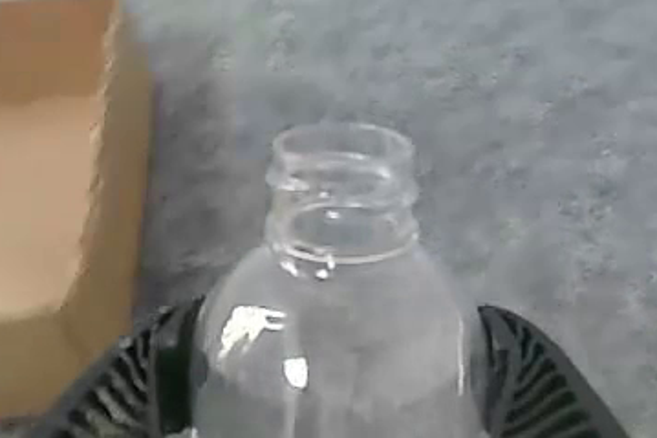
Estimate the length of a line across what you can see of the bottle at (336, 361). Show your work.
Physical size ≈ 4.0 cm
Edge pixels: (196, 359), (482, 365)
Apparent size = sqrt((482 - 196)^2 + (365 - 359)^2) = 286 px
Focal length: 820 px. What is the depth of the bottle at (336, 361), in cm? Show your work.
Distance = focal length * physical size / apparent size = 820 * 4.0 / 286 = 11.5 cm
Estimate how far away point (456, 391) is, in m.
0.116
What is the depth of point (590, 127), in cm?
29.3
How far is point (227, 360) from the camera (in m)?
0.114
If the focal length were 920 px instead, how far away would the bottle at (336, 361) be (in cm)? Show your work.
Distance = focal length * physical size / apparent size = 920 * 4.0 / 286 = 12.9 cm
